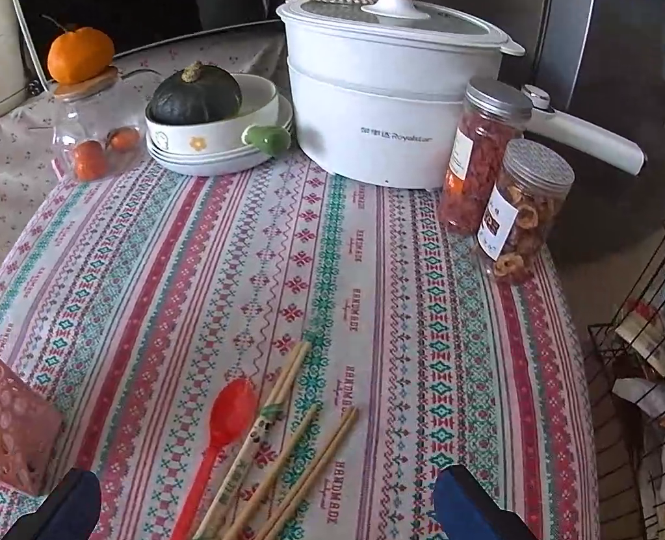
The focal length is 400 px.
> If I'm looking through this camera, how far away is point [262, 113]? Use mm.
391 millimeters.
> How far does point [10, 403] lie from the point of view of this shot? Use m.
0.175 meters.
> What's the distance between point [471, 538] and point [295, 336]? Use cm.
22.6 centimeters.
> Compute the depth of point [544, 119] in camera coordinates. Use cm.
37.9 centimeters.
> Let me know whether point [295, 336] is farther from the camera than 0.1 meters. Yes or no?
Yes.
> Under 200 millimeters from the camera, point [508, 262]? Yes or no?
No.
